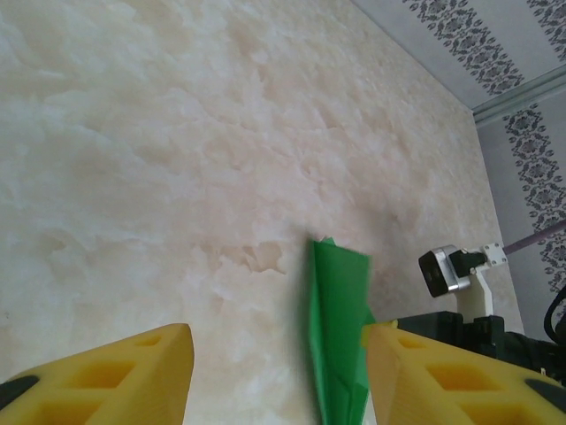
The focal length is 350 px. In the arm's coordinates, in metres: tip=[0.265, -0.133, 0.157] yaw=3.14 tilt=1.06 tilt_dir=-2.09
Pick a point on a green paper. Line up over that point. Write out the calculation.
Green paper: at (339, 276)
Spot straight below the gripper: (108, 352)
Gap right in the picture ≈ 0.157 m
Gap up in the picture ≈ 0.062 m
Picture right, in the arm's axes = (cos(yaw), sin(yaw)) = (cos(3.14), sin(3.14)) = (-1.000, 0.002)
Picture up, in the arm's axes = (-sin(yaw), cos(yaw)) = (-0.002, -1.000)
Move = gap right × picture right + gap up × picture up = 0.157 × (-1.000, 0.002) + 0.062 × (-0.002, -1.000) = (-0.157, -0.062) m
Target = tip + move = (0.265, -0.133) + (-0.157, -0.062) = (0.108, -0.195) m
Length of the move = √((-0.157)² + (-0.062)²) = 0.169 m
Lined up before moving (within 0.02 m)? 0.169 ≥ 0.02, so no
